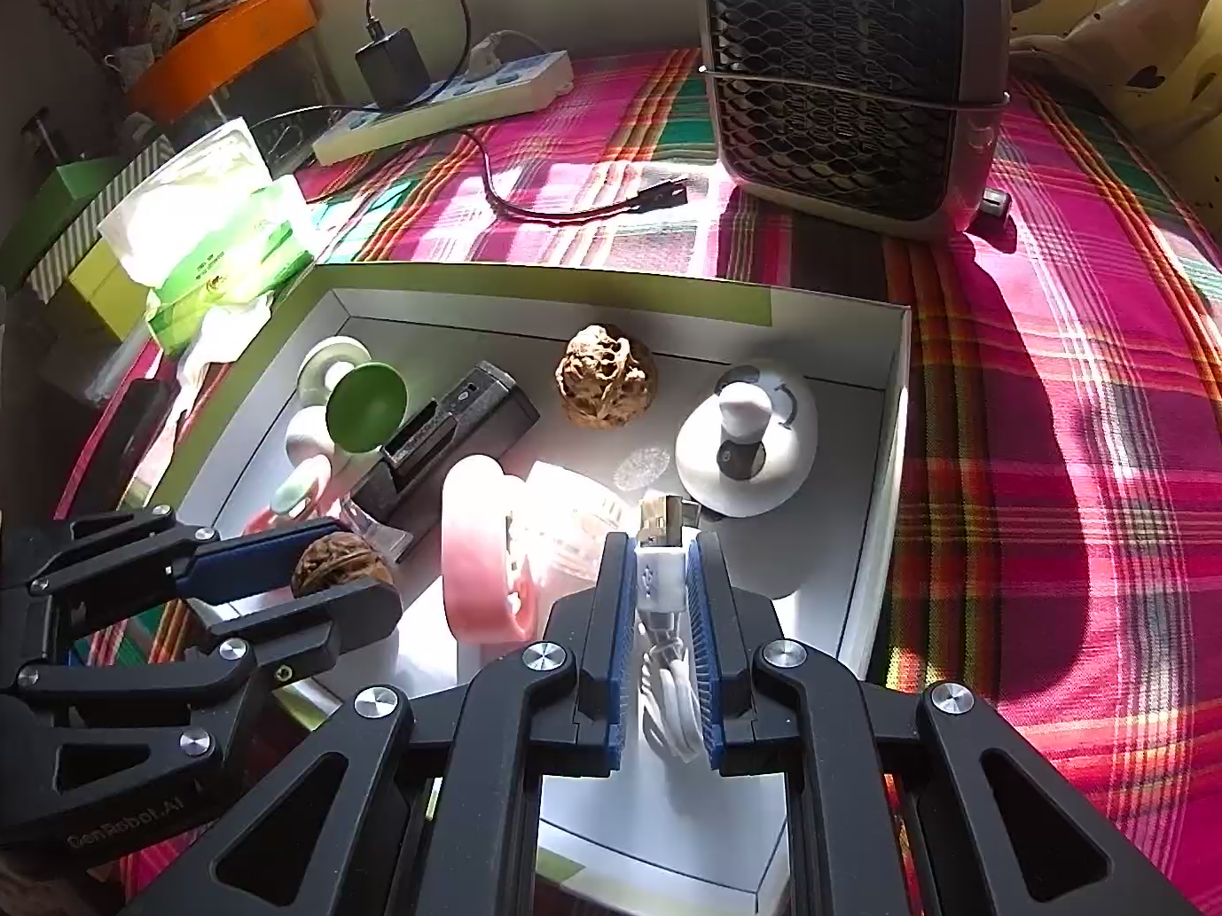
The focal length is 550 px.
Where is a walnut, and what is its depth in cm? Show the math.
Pixel: (607, 375)
Edges: (606, 324), (606, 428)
Apparent span = 428 - 324 = 104 px
Actual span ≈ 3.0 cm
Distance from the camera = focal length * actual span / apparent span = 550 * 3.0 / 104 = 15.9 cm
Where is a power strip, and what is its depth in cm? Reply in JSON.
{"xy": [523, 87], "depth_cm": 33.7}
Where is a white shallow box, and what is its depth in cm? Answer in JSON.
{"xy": [670, 843], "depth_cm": 9.5}
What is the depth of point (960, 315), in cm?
17.0
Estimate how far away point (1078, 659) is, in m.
0.098
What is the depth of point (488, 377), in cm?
16.1
